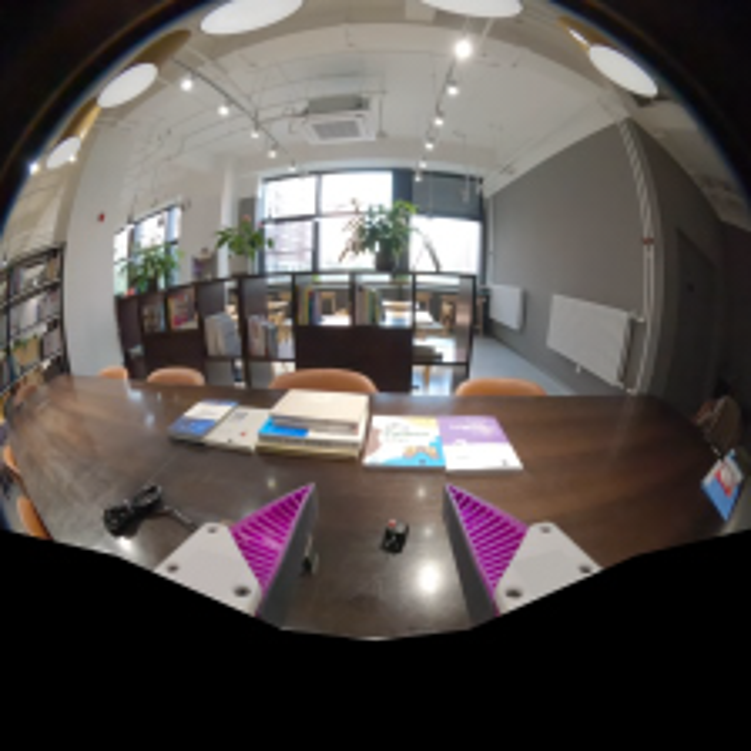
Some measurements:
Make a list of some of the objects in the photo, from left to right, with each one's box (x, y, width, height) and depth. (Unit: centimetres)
dark bookshelf: [114, 272, 362, 120]; 184.6 cm
orange chair: [148, 369, 57, 17]; 121.0 cm
blue white book: [168, 399, 70, 44]; 79.8 cm
green potted plant: [215, 215, 60, 47]; 196.3 cm
blue white book: [258, 416, 107, 37]; 71.2 cm
orange chair: [272, 369, 107, 23]; 117.3 cm
green potted plant: [339, 201, 77, 71]; 177.8 cm
small black object: [382, 520, 27, 33]; 44.5 cm
purple white book: [439, 416, 84, 57]; 74.9 cm
orange chair: [456, 379, 90, 17]; 115.4 cm
white radiator: [489, 285, 34, 44]; 503.6 cm
white radiator: [546, 295, 84, 91]; 251.8 cm

